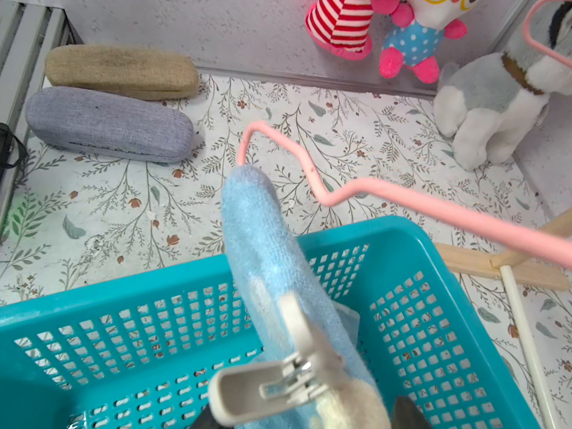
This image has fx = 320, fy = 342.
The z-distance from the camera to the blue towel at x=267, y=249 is 14.4 centimetres.
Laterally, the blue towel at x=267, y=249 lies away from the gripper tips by 2.0 centimetres to the left.
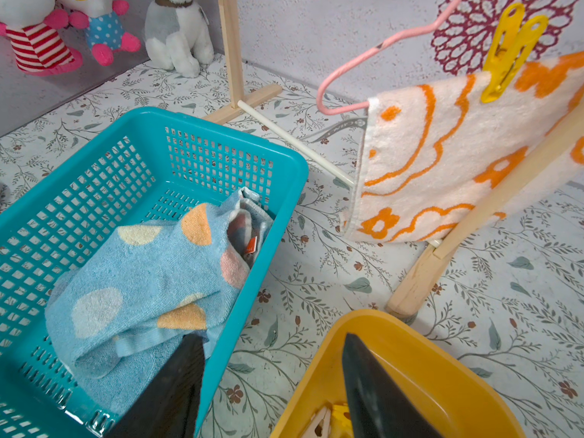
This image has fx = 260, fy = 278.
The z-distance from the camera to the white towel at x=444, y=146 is 22.4 centimetres.
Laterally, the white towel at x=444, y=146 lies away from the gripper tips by 14.9 centimetres to the right.
